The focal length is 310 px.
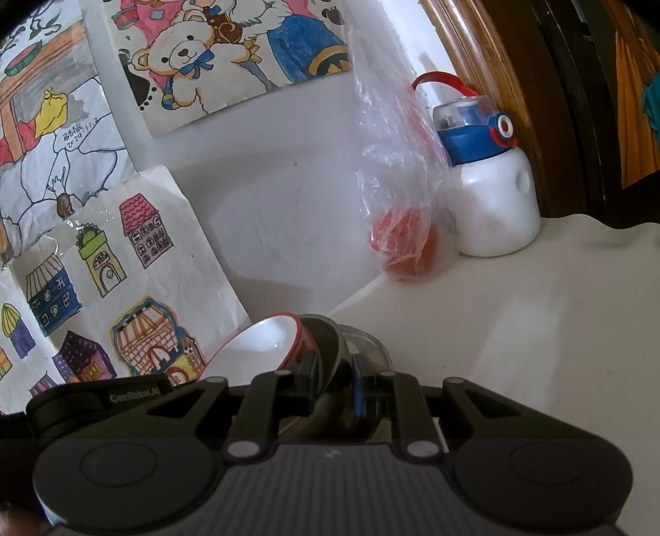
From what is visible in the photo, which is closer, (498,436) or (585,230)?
(498,436)

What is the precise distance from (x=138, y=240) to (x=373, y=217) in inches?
8.97

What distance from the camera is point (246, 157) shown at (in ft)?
0.870

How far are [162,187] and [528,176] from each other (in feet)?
1.109

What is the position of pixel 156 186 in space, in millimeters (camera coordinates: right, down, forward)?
(-154, -87, 225)

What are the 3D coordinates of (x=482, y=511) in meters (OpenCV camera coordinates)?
(0.024, 0.036, 0.035)

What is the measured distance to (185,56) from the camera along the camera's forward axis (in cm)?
20.8

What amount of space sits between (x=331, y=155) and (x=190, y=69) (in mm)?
177

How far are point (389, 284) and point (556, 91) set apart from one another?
0.399m

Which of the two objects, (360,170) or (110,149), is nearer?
(110,149)

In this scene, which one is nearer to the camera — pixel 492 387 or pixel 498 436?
pixel 498 436

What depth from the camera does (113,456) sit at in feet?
0.141

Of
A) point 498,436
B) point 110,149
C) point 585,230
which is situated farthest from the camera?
point 585,230

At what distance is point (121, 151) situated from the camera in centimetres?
20.4

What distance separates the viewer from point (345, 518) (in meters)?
0.038

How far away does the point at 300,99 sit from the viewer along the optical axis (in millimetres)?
276

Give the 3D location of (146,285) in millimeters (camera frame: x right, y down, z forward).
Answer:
(-171, -1, 242)

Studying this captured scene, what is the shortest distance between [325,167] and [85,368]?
0.323 meters

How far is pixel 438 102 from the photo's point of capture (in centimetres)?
27.2

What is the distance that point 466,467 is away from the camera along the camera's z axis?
0.153 ft

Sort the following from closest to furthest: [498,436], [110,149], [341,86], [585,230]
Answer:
1. [498,436]
2. [110,149]
3. [585,230]
4. [341,86]

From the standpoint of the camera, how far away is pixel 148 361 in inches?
9.83

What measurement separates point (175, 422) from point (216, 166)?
9.87 inches
